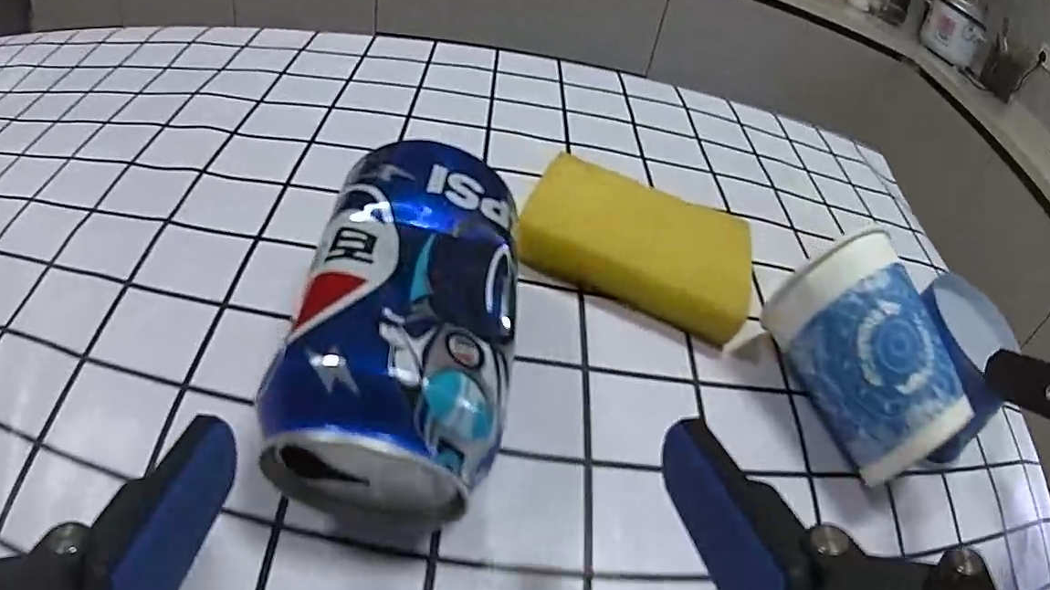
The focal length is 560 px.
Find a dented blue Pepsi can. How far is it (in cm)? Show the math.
Position in the image: (400, 325)
Endpoints: (301, 293), (510, 379)
Apparent span = √((510 - 301)² + (379 - 293)²) = 226 px
Actual span ≈ 5.7 cm
Distance = focal length × actual span / apparent span = 560 × 5.7 / 226 = 14.1 cm
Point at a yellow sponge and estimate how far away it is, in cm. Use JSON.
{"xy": [633, 243], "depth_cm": 21.6}
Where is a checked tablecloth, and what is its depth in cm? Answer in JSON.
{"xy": [3, 238], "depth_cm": 21.4}
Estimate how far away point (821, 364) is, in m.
0.167
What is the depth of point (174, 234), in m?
0.228
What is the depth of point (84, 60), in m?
0.351
